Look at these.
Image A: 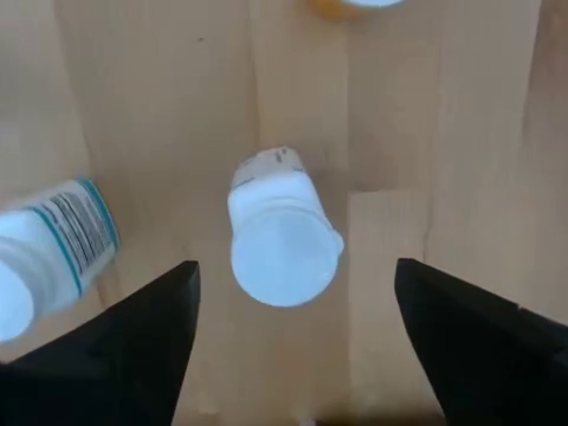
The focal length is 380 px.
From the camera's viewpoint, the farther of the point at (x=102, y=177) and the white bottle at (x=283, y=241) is the point at (x=102, y=177).
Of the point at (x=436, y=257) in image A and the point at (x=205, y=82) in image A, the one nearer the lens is the point at (x=205, y=82) in image A.
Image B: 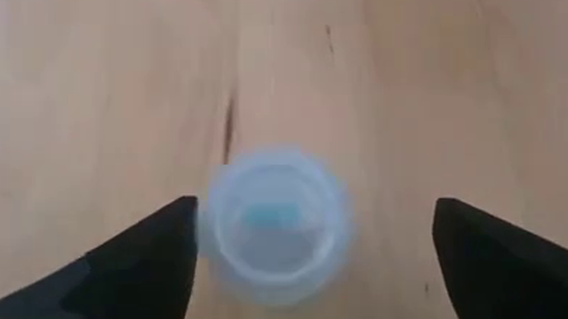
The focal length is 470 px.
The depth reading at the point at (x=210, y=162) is 6.3 inches.
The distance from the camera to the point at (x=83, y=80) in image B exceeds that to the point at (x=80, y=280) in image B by 3.9 inches.
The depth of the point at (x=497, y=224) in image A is 9.1 inches.
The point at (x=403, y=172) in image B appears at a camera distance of 6.4 inches.
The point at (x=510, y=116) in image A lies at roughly 8.3 inches from the camera.
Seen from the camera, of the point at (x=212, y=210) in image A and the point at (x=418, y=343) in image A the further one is the point at (x=212, y=210) in image A.
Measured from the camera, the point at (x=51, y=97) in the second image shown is 6.5 inches away.
